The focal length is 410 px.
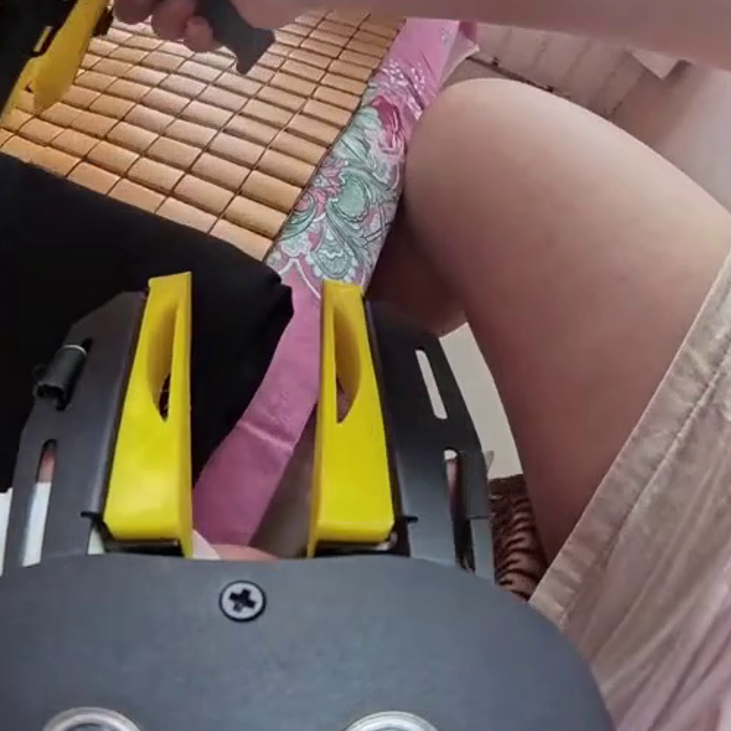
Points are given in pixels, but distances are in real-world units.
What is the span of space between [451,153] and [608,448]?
0.207 metres

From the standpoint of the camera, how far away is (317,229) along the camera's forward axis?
0.239 metres

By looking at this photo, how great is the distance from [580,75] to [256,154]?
161.5cm

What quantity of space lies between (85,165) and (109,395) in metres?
0.237

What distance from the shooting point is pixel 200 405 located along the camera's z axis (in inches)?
7.27

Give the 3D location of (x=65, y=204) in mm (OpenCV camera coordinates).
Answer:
(-168, -86, 177)

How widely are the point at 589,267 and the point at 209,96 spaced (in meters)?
0.286

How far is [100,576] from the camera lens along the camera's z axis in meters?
0.047

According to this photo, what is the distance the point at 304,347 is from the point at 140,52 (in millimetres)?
306

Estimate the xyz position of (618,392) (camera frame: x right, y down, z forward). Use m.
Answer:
(0.120, 0.017, 0.182)

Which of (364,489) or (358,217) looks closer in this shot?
(364,489)

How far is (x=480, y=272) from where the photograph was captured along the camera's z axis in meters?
0.255

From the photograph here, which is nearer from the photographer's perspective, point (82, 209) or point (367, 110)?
point (82, 209)

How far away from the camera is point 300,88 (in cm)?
27.6

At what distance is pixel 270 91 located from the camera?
0.268 meters

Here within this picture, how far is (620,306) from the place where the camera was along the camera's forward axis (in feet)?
0.601

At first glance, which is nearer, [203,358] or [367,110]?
[203,358]

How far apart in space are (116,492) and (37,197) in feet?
0.710

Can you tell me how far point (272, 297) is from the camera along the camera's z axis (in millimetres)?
207

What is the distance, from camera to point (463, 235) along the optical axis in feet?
0.857

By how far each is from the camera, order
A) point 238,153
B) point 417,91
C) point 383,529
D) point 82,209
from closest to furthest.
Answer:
1. point 383,529
2. point 82,209
3. point 238,153
4. point 417,91

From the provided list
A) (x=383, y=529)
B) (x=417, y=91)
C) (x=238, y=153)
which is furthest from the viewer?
(x=417, y=91)

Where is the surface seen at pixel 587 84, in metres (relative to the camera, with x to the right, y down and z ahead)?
(0.920, -0.975, 1.241)
